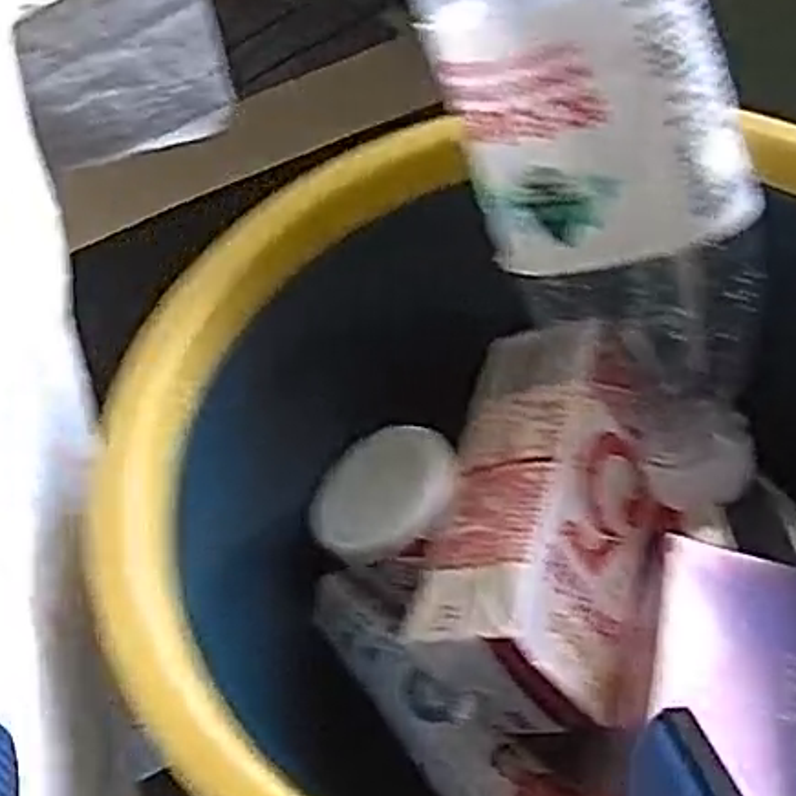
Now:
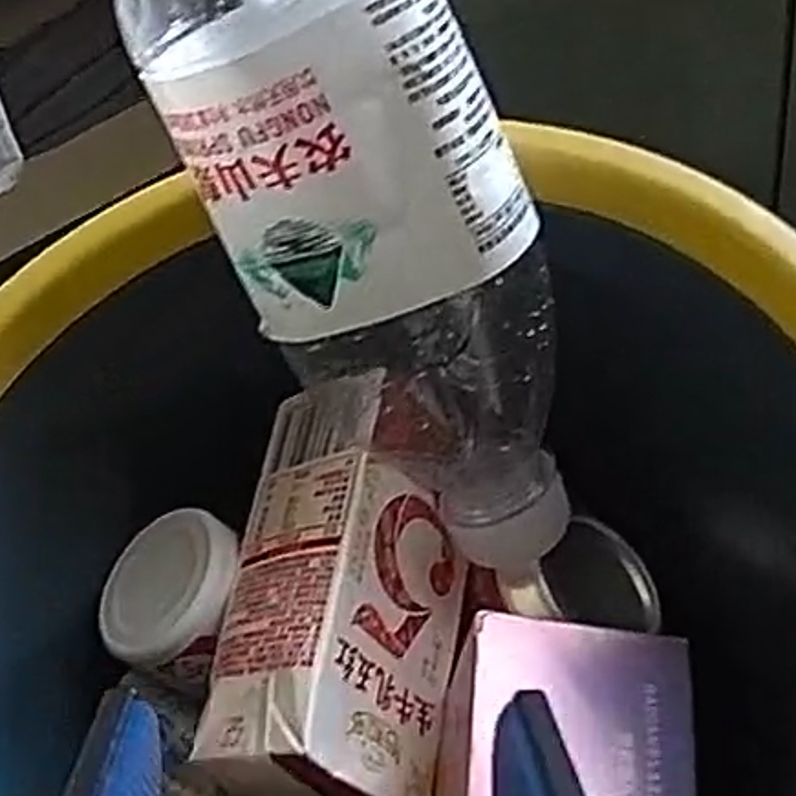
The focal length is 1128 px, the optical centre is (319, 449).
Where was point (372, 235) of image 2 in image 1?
[614, 189]
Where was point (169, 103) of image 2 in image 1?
[444, 52]
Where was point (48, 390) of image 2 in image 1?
[300, 301]
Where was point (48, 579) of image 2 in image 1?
[273, 477]
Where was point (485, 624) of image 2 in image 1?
[677, 546]
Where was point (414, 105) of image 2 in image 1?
[655, 80]
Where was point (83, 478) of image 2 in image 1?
[317, 386]
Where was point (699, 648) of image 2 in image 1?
out of view
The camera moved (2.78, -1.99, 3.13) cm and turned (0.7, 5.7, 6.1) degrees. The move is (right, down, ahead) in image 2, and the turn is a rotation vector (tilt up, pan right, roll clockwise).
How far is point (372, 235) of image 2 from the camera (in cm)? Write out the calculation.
In image 1: (614, 189)
Lens distortion: too large to triangulate
Depth by eye ≈ 22.9 cm
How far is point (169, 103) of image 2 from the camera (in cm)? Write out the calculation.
In image 1: (444, 52)
Lens distortion: too large to triangulate
Depth by eye ≈ 22.4 cm
